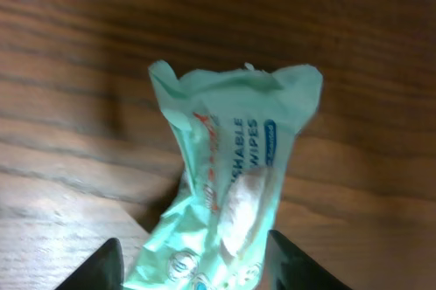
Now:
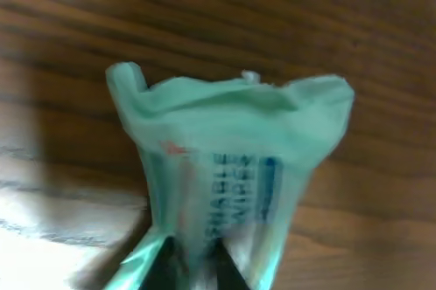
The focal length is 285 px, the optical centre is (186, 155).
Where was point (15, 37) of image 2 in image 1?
[77, 48]
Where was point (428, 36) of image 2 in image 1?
[405, 32]
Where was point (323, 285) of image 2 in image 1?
[322, 251]
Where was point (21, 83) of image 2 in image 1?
[80, 79]
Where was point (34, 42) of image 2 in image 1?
[89, 50]
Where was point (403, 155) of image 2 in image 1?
[390, 136]
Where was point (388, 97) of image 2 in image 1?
[371, 85]
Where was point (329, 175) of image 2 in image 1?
[321, 152]
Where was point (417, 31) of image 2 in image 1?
[394, 29]
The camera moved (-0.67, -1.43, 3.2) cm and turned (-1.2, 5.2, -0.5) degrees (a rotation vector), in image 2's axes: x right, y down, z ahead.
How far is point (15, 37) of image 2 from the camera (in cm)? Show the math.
Same point in image 1: (77, 48)
Lens distortion: small
Without the rotation = (77, 48) rotated by (1.2, -5.2, 0.5) degrees = (46, 36)
Parallax in x = 46 − 15 = 31 px
Pixels from centre = 46 − 186 = -140 px
Depth = (focal length × move right − pixels from centre × move ahead) / parallax = (285 × (-0.67) − (-140) × 3.2) / 31 = (-190.95 − (-448)) / 31 = 257.05 / 31 = 8.3 cm
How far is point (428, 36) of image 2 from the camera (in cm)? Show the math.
Same point in image 1: (405, 32)
Lens distortion: small
Without the rotation = (405, 32) rotated by (1.2, -5.2, 0.5) degrees = (369, 34)
Parallax in x = 369 − 428 = -59 px
Pixels from centre = 369 − 186 = 183 px
Depth = (focal length × move right − pixels from centre × move ahead) / parallax = (285 × (-0.67) − 183 × 3.2) / (-59) = (-190.95 − 585.6) / (-59) = -776.55 / (-59) = 13.2 cm
